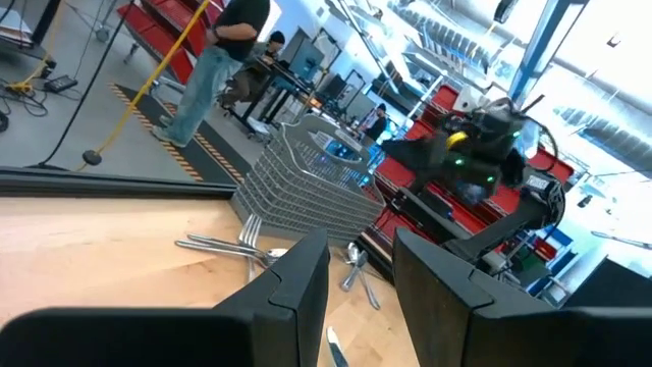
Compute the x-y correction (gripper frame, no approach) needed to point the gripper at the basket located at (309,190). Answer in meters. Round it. To center the basket located at (309,190) on the tool axis, the gripper moves 0.04 m to the left and 0.13 m down.
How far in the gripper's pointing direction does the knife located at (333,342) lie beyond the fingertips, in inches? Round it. Around 9 in forward.
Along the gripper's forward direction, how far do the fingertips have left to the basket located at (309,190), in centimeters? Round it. About 39 cm, forward only.
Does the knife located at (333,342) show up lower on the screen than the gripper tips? Yes.
